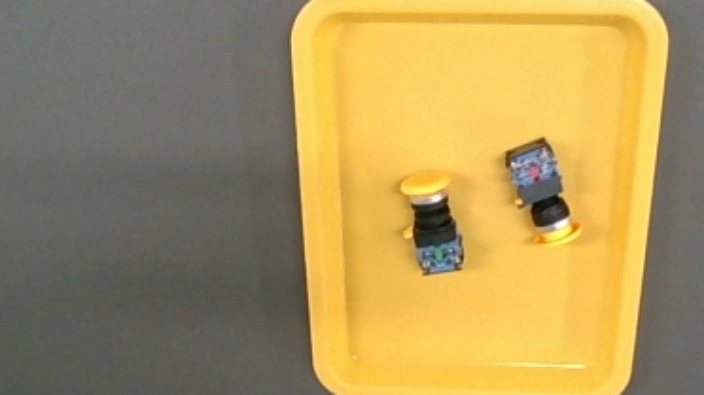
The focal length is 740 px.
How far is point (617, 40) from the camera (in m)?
0.534
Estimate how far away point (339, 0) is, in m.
0.508
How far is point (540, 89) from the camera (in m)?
0.551
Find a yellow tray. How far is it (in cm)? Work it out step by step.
Pixel: (415, 80)
Opposite edges: (302, 195), (650, 202)
Apparent size = √((650 − 302)² + (202 − 195)²) = 348 px
Real size ≈ 26.4 cm
Distance from the camera = focal length × real size / apparent size = 740 × 26.4 / 348 = 56.1 cm
